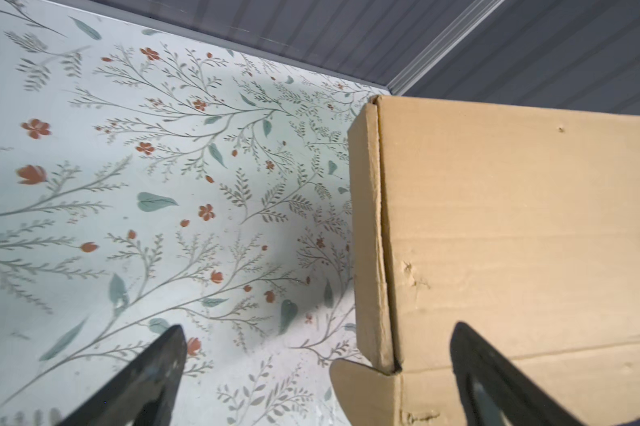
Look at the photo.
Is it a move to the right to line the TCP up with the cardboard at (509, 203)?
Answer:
Yep.
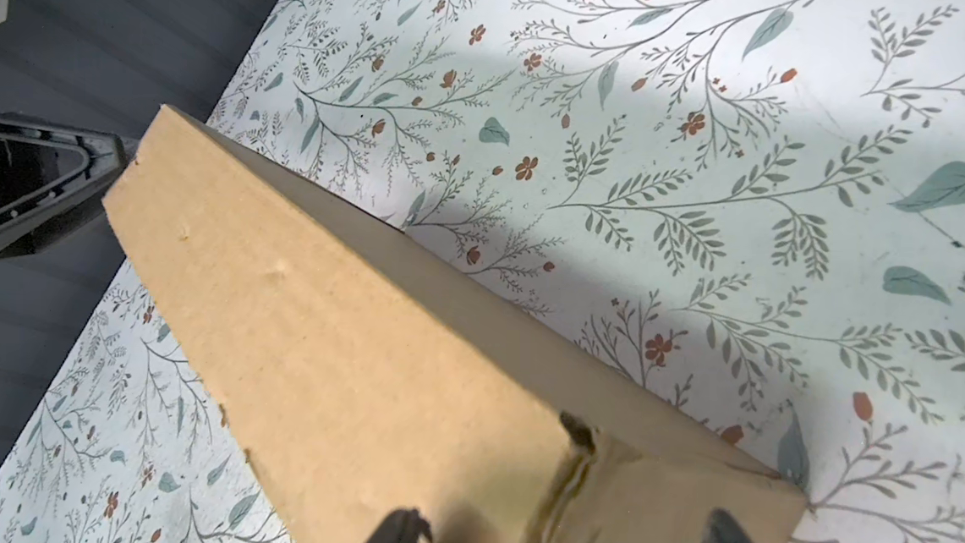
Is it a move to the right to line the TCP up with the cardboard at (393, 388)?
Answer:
Nope.
